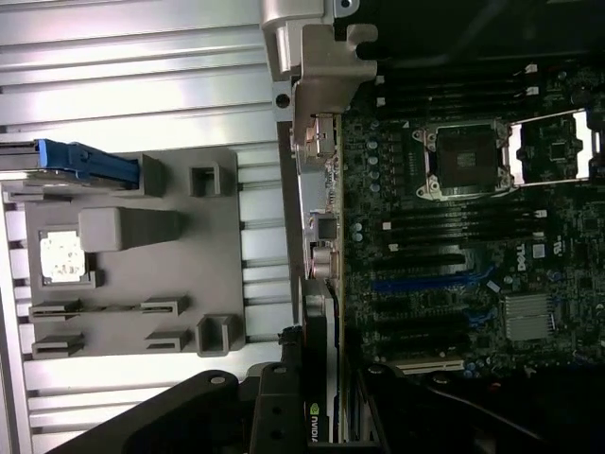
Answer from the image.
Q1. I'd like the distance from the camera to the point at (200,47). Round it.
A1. about 38 centimetres

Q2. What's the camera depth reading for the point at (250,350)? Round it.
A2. about 39 centimetres

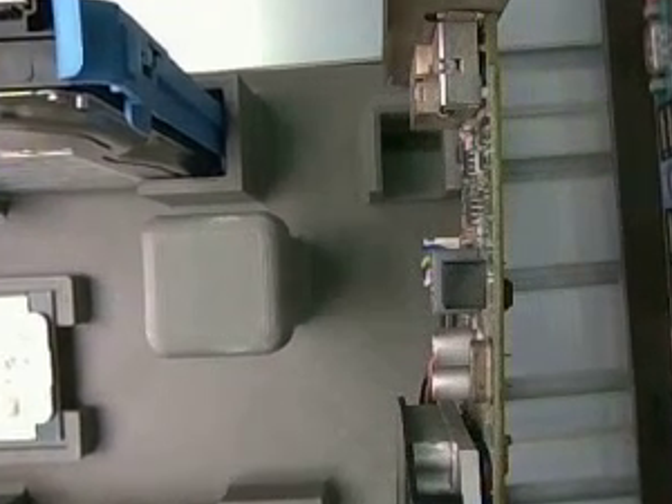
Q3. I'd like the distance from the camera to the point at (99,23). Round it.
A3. about 17 centimetres

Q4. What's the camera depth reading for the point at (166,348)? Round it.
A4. about 18 centimetres

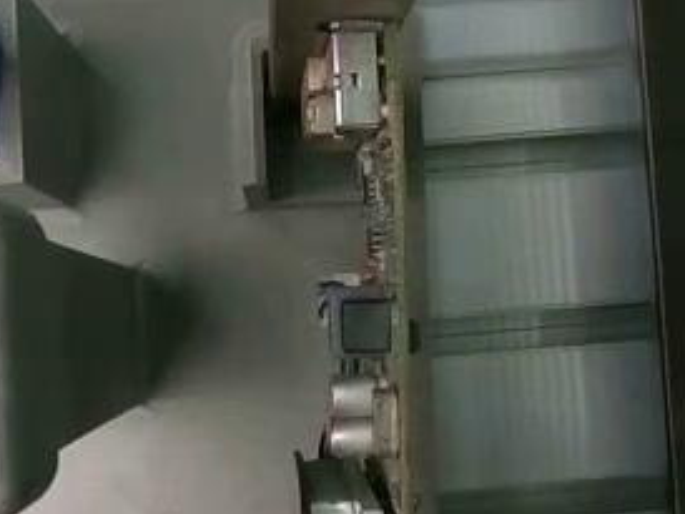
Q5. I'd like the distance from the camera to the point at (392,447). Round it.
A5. about 15 centimetres

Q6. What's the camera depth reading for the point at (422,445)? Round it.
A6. about 22 centimetres

